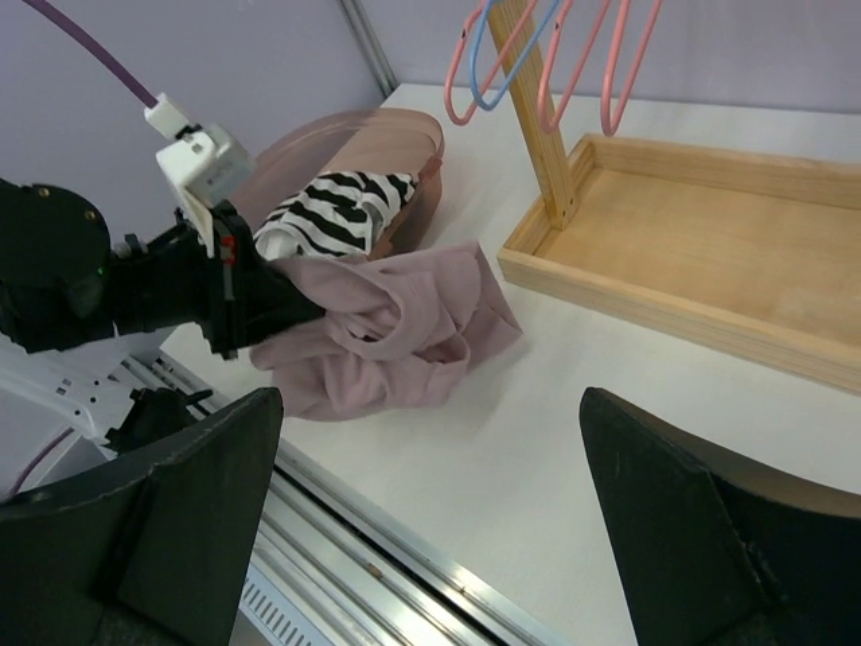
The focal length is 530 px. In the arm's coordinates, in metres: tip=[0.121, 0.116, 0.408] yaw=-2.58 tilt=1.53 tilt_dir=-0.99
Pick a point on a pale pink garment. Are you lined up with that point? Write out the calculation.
Pale pink garment: at (410, 322)
Spot straight below the gripper: (596, 617)
Offset right in the picture ≈ -0.086 m
Offset up in the picture ≈ 0.184 m
Picture right, in the arm's axes = (cos(yaw), sin(yaw)) = (cos(-2.58), sin(-2.58)) = (-0.846, -0.533)
Picture up, in the arm's axes = (-sin(yaw), cos(yaw)) = (0.533, -0.846)
Move = offset right · picture right + offset up · picture up = -0.086 · (-0.846, -0.533) + 0.184 · (0.533, -0.846) = (0.171, -0.110) m
Target = tip + move = (0.121, 0.116) + (0.171, -0.110) = (0.292, 0.006) m
Length of the move = √(0.171² + (-0.110)²) = 0.203 m
Lined up (within 0.02 m)? 0.203 ≥ 0.02, so no
